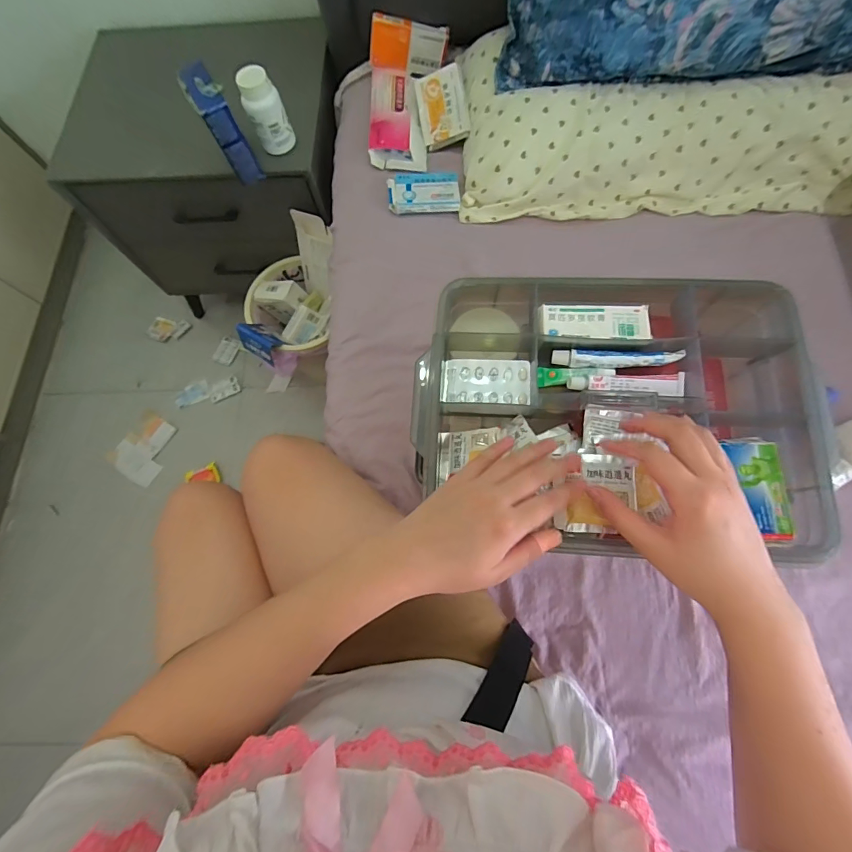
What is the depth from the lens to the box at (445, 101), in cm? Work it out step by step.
Edges: (436, 70), (449, 145)
Actual size parallel to the image plane ≈ 12.6 cm
Size in pixels = √((449 - 436)² + (145 - 70)²) = 76 px
Focal length ≈ 410 px
Depth = focal length · actual size / size in pixels = 410 · 12.6 / 76 = 68.0 cm
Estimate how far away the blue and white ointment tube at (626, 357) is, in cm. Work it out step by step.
Edges: (551, 358), (682, 359)
Actual size parallel to the image plane ≈ 12.8 cm
Size in pixels = √((682 - 551)² + (359 - 358)²) = 131 px
Depth = focal length · actual size / size in pixels = 410 · 12.8 / 131 = 40.1 cm
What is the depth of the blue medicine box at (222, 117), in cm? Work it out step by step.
Edges: (186, 66), (260, 180)
Actual size parallel to the image plane ≈ 20.9 cm
Size in pixels = √((260 - 186)² + (180 - 66)²) = 136 px
Depth = focal length · actual size / size in pixels = 410 · 20.9 / 136 = 63.0 cm
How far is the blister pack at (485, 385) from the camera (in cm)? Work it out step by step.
Edges: (440, 380), (530, 382)
Actual size parallel to the image plane ≈ 9.1 cm
Size in pixels = √((530 - 440)² + (382 - 380)²) = 90 px
Depth = focal length · actual size / size in pixels = 410 · 9.1 / 90 = 41.5 cm
